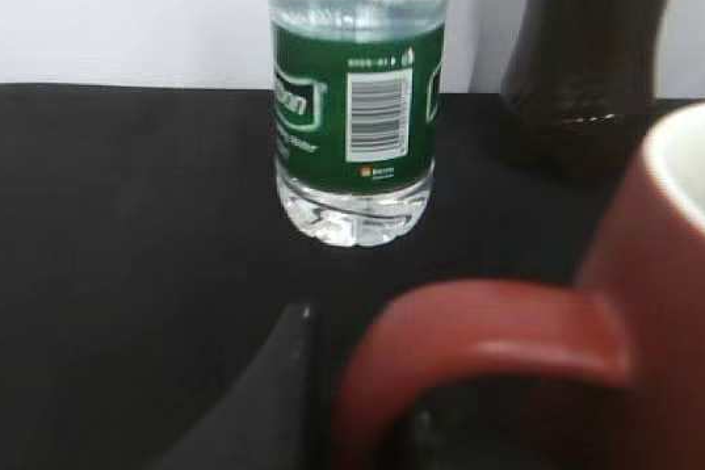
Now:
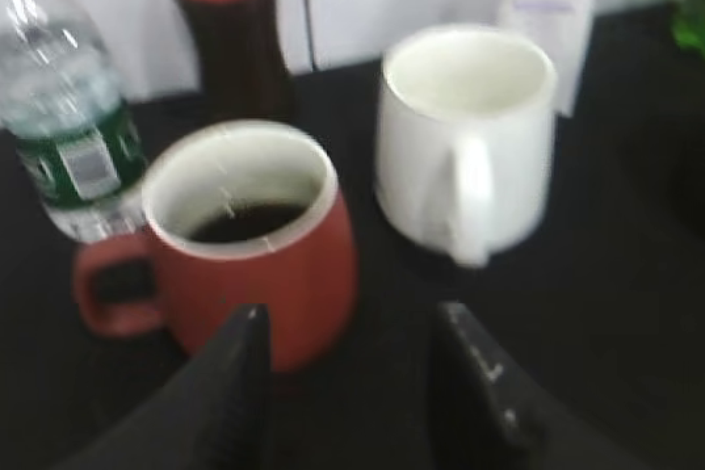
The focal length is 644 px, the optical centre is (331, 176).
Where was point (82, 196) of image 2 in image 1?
[349, 162]
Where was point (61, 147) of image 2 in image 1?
[354, 67]
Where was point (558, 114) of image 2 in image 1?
out of view
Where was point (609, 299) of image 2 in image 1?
out of view
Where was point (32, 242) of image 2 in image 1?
[240, 224]
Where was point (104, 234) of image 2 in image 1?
[350, 238]
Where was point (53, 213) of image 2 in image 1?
[289, 184]
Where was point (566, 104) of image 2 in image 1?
out of view
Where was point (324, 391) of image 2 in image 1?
out of view
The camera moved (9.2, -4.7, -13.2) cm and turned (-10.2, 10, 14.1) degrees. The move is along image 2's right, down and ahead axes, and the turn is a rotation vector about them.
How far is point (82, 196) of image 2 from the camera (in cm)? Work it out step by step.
Match in image 1: (349, 162)
Lens distortion: small
With the camera's turn undone = (349, 162) rotated by (10.2, -10, -14.1) degrees = (217, 56)
Shift in y = 56 - 196 = -140 px
Pixels from centre = 56 - 176 = -120 px
Depth = (focal length * move down - pixels from centre * move ahead) / shift = (644 * (-4.7) - (-120) * (-13.2)) / (-140) = (-3026.8 - 1584) / (-140) = -4610.8 / (-140) = 32.9 cm
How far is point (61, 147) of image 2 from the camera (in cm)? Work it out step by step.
Match in image 1: (354, 67)
Lens distortion: small
With the camera's turn undone = (354, 67) rotated by (10.2, -10, -14.1) degrees = (196, -46)
Shift in y = -46 - 147 = -193 px
Pixels from centre = -46 - 176 = -222 px
Depth = (focal length * move down - pixels from centre * move ahead) / shift = (644 * (-4.7) - (-222) * (-13.2)) / (-193) = (-3026.8 - 2930.4) / (-193) = -5957.2 / (-193) = 30.9 cm
